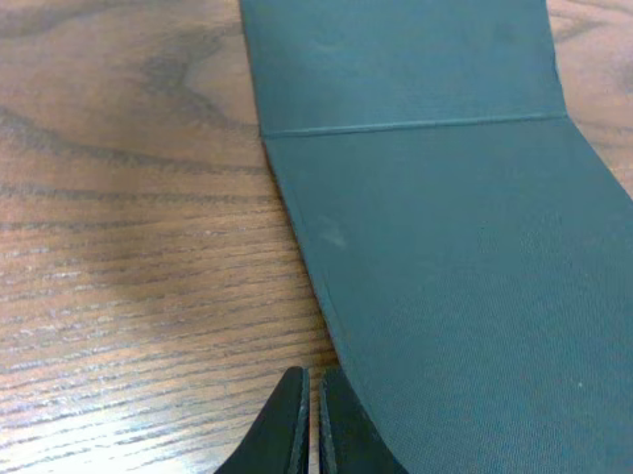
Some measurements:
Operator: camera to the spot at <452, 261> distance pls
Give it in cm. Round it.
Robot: 18
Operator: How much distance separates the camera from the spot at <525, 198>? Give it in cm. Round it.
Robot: 22
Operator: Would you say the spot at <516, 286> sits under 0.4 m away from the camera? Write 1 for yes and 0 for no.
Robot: 1
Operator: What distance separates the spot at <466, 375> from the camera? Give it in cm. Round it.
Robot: 16
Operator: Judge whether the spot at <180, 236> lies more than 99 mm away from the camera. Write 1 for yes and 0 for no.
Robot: 1
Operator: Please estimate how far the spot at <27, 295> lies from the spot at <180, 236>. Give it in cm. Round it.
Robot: 6
